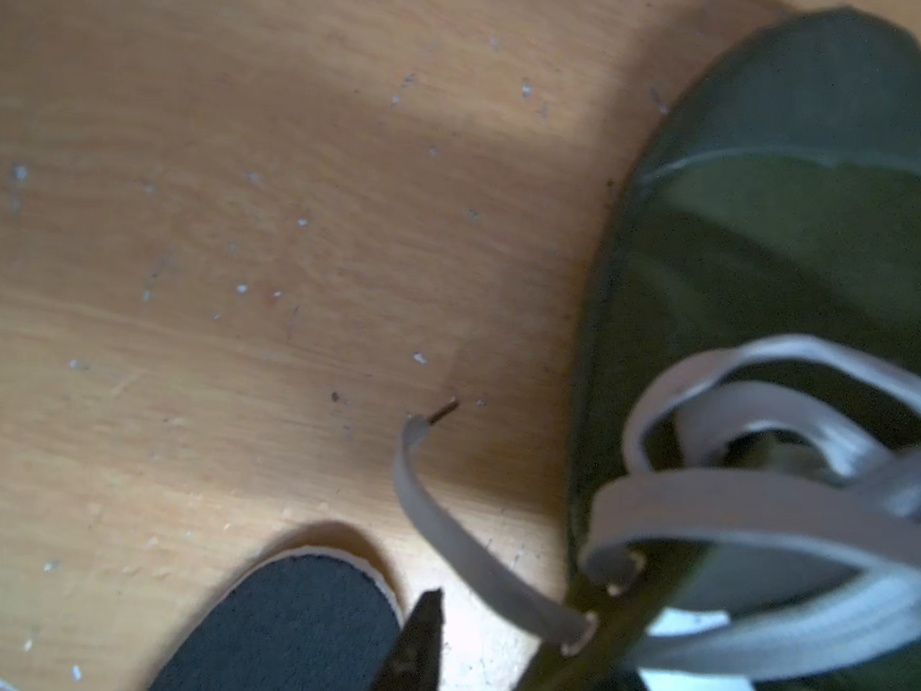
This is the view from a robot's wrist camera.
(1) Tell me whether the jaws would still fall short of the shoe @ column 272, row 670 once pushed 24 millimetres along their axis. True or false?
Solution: False
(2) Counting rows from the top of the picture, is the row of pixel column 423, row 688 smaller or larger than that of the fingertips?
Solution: Larger
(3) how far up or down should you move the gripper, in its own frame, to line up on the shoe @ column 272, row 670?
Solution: 44 millimetres down
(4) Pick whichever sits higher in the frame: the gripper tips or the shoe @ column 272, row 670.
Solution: The gripper tips
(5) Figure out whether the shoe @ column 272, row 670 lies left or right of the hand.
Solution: Left
